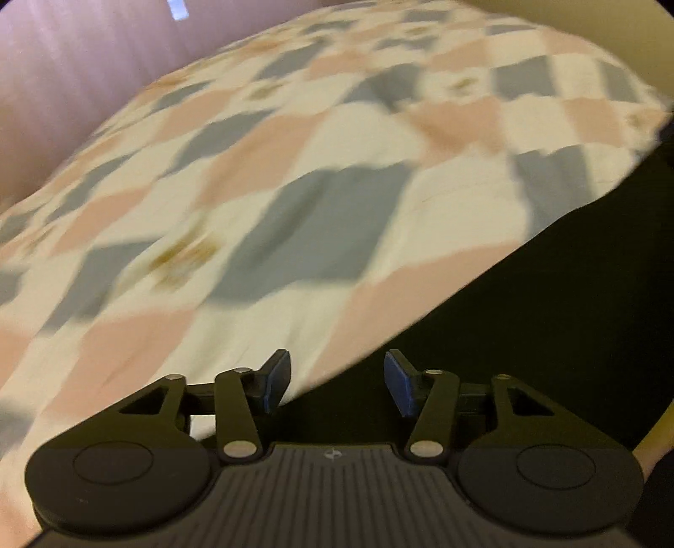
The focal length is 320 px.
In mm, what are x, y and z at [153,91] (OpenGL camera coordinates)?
(-456, 487, -586)

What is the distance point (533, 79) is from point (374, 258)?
18.10 inches

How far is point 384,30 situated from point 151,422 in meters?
0.854

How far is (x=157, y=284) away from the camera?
0.906 feet

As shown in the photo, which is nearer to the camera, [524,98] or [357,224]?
[357,224]

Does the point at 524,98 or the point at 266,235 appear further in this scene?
the point at 524,98

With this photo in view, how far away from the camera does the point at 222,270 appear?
269mm

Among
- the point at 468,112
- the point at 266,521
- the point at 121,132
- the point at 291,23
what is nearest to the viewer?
the point at 266,521

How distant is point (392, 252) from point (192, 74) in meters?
0.715

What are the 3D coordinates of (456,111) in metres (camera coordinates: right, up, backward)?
(0.153, 0.217, -0.331)

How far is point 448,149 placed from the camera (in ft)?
0.935

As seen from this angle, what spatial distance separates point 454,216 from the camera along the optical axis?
0.782ft

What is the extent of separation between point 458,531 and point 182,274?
0.971 ft

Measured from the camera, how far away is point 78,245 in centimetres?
33.6

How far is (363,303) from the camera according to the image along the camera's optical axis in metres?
0.222

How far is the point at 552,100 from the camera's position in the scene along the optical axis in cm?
33.1

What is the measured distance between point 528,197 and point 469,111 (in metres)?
0.167

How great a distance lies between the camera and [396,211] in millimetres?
255

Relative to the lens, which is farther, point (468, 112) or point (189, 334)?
point (468, 112)

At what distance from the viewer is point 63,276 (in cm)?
30.7

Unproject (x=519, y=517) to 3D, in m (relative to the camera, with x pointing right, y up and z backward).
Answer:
(0.034, -0.042, -0.038)

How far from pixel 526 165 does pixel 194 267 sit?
0.352 m

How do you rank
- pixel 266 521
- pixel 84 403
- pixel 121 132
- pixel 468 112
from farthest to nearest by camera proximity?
pixel 121 132 > pixel 468 112 > pixel 84 403 > pixel 266 521
